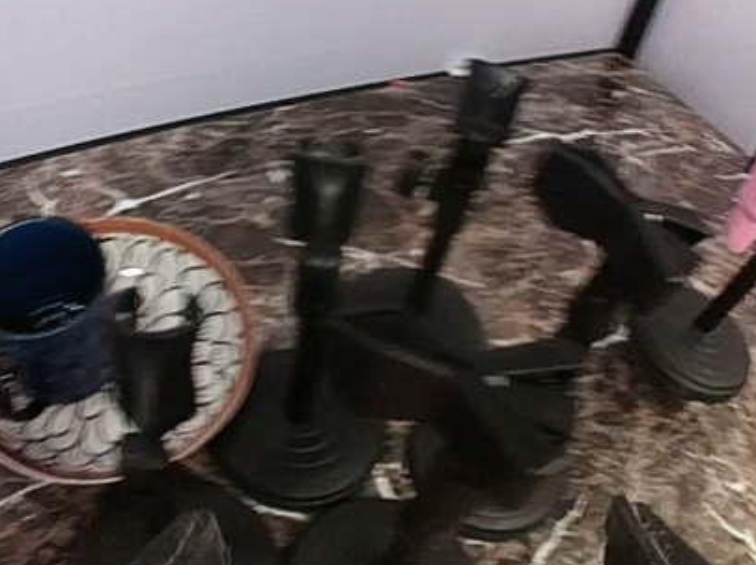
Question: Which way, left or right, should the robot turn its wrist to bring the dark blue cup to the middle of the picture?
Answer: Left.

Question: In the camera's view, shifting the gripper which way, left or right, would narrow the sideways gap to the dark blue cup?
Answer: Left.

